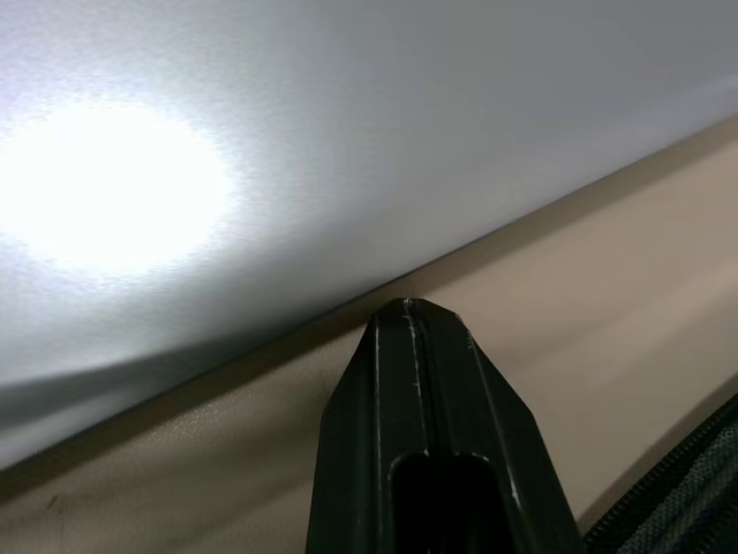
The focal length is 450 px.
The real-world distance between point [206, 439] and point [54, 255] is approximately 43mm.
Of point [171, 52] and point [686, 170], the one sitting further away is point [686, 170].
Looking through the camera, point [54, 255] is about 71mm away.
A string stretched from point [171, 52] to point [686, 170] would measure 125mm.
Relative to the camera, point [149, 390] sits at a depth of 80mm.
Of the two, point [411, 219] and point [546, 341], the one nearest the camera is point [411, 219].
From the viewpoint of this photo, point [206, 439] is 87mm away.
